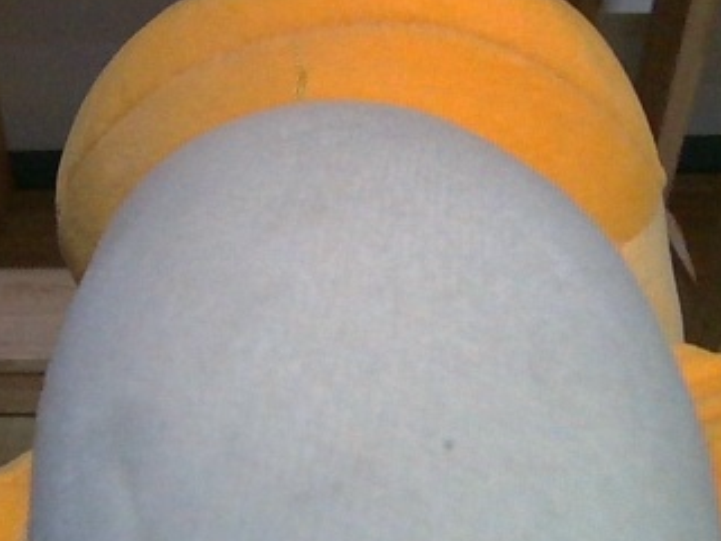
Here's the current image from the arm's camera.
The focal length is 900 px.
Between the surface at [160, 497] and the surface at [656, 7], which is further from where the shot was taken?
the surface at [656, 7]

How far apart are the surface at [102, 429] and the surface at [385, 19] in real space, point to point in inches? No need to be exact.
2 inches

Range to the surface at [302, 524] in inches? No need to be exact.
3 inches

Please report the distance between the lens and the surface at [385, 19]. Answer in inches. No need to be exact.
4 inches

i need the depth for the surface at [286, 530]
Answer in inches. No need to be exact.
3 inches

